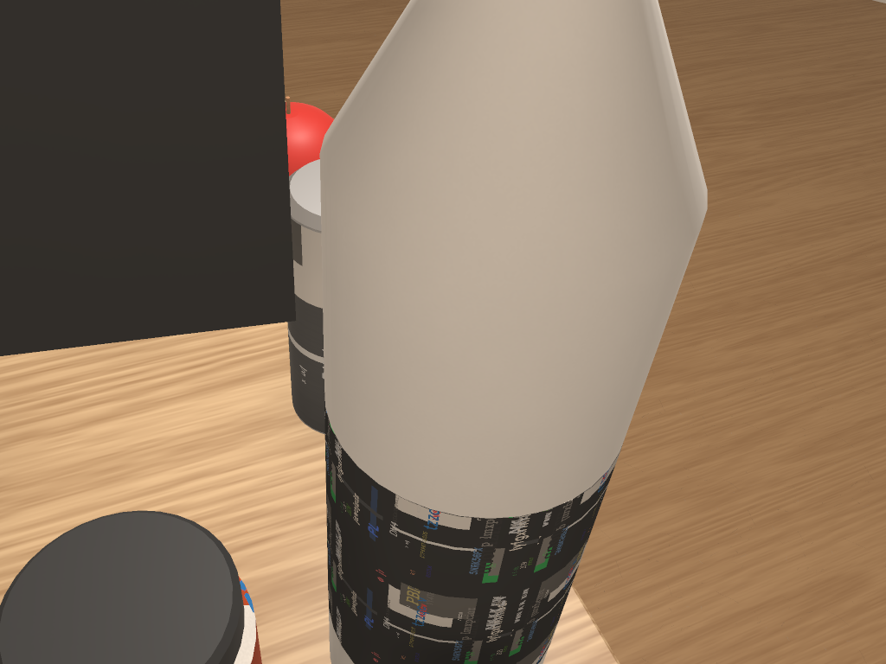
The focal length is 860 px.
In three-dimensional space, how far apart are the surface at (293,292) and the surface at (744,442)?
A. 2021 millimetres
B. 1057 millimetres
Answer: B. 1057 millimetres
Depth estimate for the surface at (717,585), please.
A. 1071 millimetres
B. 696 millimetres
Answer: A. 1071 millimetres
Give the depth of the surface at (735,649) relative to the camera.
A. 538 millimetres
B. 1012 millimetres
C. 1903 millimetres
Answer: B. 1012 millimetres
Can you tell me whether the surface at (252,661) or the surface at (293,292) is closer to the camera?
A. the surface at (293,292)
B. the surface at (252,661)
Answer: B. the surface at (252,661)
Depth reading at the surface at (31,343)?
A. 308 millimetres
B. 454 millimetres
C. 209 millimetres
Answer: A. 308 millimetres
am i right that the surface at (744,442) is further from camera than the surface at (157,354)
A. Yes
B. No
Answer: A. Yes
